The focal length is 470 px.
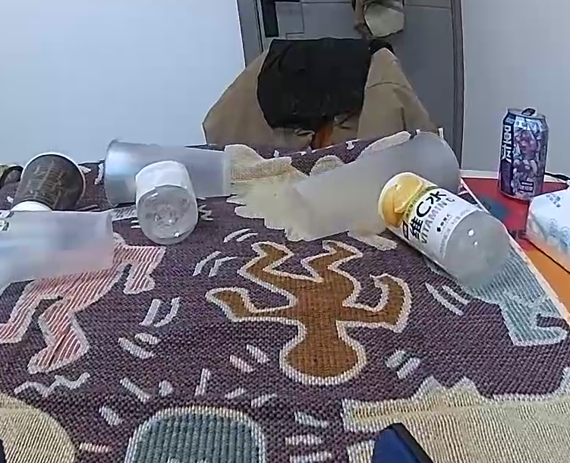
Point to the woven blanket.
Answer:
(188,321)

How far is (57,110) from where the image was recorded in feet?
5.924

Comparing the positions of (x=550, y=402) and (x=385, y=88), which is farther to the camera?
(x=385, y=88)

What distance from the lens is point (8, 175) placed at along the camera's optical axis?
5.745 ft

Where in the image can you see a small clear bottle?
(164, 210)

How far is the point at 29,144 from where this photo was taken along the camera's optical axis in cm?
185.5

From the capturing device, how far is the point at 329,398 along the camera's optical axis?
0.273 meters

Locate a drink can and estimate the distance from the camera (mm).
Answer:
(523, 155), 546 mm

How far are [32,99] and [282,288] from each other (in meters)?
1.871

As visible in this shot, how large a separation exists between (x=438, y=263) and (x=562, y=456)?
0.205 m

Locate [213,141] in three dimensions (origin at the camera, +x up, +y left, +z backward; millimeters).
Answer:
(240, 183, -1217)

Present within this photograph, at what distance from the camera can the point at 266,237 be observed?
479mm

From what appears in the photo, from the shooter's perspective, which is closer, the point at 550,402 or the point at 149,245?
the point at 550,402

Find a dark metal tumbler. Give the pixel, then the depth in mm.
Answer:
[50,183], 493 mm

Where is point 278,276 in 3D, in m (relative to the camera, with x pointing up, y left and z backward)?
(-0.039, 0.006, -0.406)

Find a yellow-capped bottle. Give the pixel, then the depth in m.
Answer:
(443, 231), 0.376 m

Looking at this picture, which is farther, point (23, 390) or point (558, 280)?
point (558, 280)

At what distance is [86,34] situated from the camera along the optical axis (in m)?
1.683

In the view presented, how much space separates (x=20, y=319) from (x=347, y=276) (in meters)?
0.289

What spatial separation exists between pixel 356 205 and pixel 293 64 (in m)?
0.758

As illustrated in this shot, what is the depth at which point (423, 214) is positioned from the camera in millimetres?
400

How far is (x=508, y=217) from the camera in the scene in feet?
1.740
